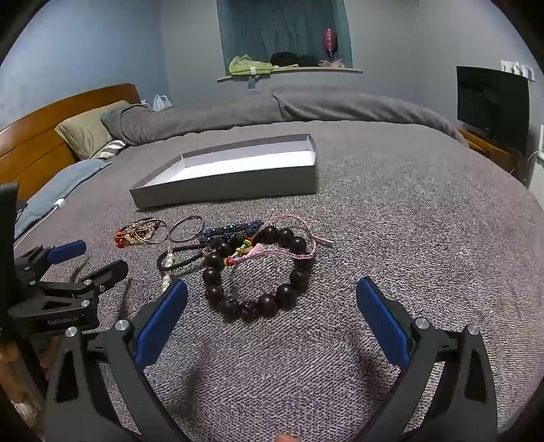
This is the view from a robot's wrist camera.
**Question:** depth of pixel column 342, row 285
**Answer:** 5.8in

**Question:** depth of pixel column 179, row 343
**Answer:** 5.0in

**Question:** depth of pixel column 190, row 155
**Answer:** 17.1in

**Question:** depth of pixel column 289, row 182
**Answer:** 9.6in

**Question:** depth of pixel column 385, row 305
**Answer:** 3.1in

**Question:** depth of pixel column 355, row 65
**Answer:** 65.3in

